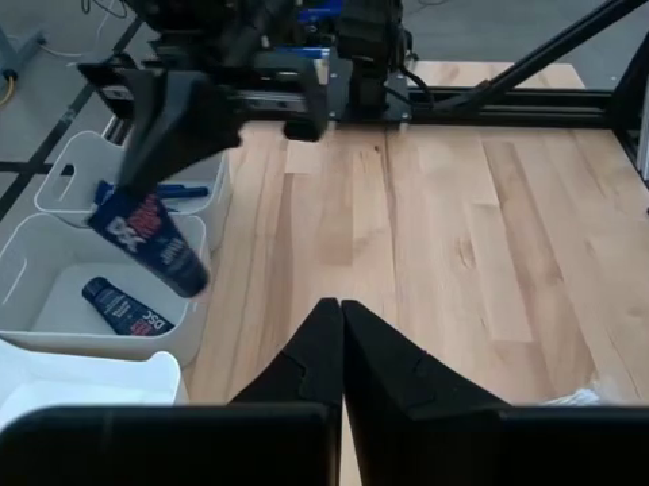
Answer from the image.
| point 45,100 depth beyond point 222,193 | 65 inches. |
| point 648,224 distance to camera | 21 inches. |
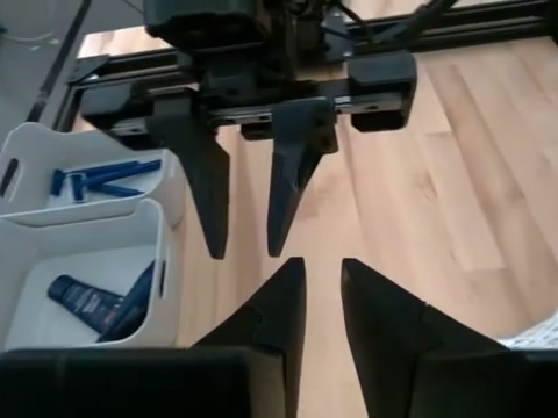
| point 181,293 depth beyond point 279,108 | 8 inches. |
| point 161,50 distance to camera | 24 inches. |
